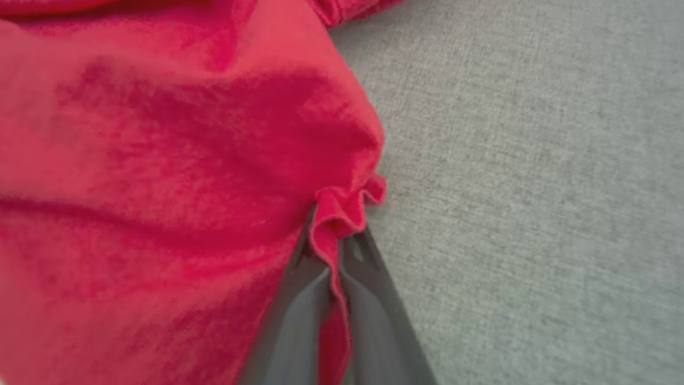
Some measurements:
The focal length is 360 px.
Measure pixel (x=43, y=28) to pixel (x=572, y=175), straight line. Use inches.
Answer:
Approx. 7.5 inches
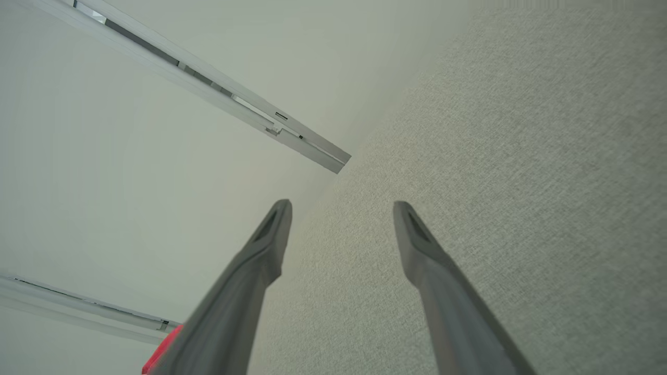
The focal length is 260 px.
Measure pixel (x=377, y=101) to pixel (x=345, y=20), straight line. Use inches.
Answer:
Approx. 8.3 inches
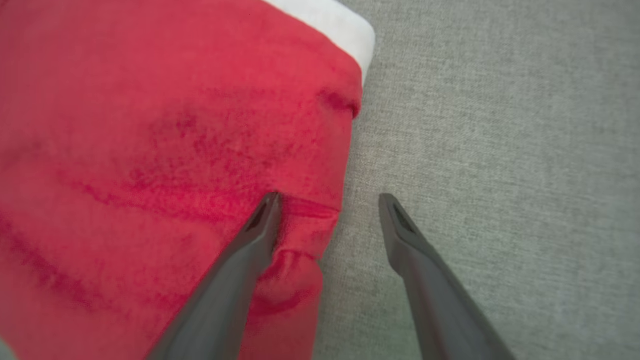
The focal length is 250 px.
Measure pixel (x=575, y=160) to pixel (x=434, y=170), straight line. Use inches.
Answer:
Approx. 2.3 inches
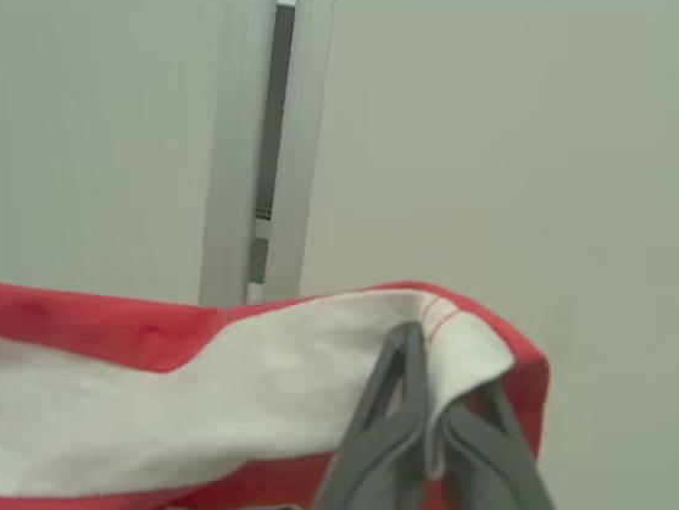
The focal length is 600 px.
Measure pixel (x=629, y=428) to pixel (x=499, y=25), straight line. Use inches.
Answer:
Approx. 14.0 inches
